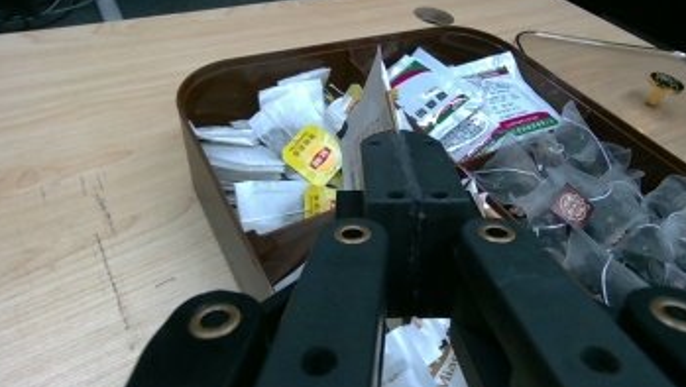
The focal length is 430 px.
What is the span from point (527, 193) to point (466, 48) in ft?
0.554

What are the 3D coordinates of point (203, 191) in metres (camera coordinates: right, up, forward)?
(-0.076, 0.001, 0.239)

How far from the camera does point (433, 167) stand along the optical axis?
0.328 feet

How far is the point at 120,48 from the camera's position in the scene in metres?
0.375

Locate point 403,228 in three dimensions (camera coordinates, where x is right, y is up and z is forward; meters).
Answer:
(0.013, -0.007, 0.087)

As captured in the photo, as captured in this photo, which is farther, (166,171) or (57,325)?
(166,171)

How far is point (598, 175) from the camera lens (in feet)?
0.780

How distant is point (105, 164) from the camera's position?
0.923 ft

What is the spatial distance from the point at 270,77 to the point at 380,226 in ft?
0.731

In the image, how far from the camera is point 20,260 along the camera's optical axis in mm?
230

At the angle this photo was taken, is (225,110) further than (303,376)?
Yes

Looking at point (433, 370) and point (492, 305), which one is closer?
point (492, 305)

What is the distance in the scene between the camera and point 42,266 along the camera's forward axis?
0.228 metres

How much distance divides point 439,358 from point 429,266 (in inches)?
4.03

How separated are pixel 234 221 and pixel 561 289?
0.473ft

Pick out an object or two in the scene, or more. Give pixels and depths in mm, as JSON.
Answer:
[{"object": "pyramid tea bags", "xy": [618, 211], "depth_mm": 219}]

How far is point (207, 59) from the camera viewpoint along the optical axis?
37.9cm

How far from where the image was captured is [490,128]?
0.892 feet
